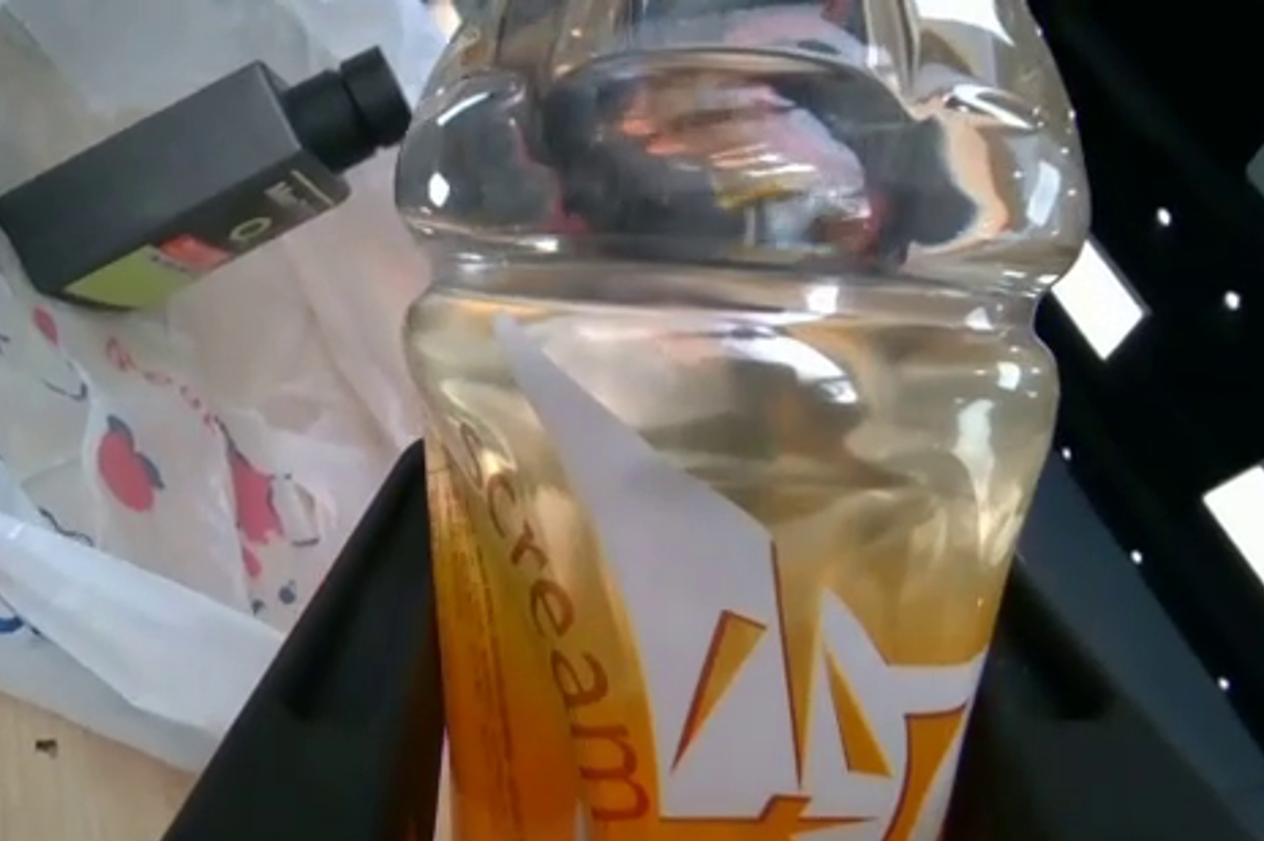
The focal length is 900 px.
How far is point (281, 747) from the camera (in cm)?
7.5
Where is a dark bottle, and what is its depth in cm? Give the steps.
Position in the image: (197, 178)
Edges: (29, 276), (397, 80)
Apparent size = sqrt((397 - 29)**2 + (276 - 80)**2) = 417 px
True size ~ 14.3 cm
Distance from the camera = focal length * true size / apparent size = 900 * 14.3 / 417 = 30.9 cm
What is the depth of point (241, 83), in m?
0.297
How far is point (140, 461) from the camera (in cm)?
30.7
